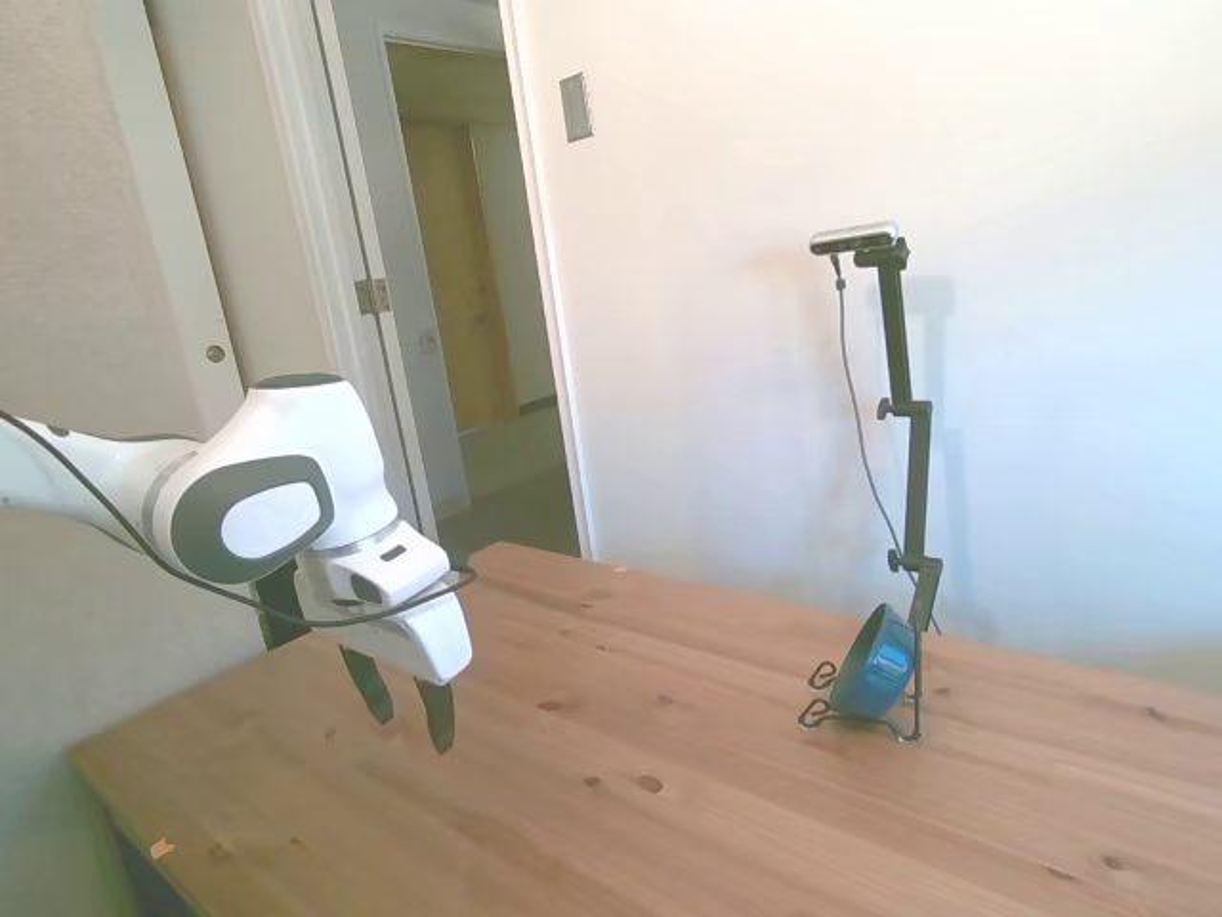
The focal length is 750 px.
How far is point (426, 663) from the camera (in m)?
0.609
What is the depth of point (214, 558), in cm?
50.7
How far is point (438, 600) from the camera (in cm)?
60.2
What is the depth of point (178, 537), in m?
0.502
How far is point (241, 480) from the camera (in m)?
0.513
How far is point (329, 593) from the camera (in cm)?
61.3
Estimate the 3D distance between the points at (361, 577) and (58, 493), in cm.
21.5
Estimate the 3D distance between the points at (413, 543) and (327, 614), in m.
0.135
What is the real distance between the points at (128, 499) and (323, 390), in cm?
16.0
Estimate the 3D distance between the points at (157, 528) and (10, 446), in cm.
10.5
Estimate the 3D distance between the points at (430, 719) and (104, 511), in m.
0.306
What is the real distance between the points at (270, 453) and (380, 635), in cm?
18.9
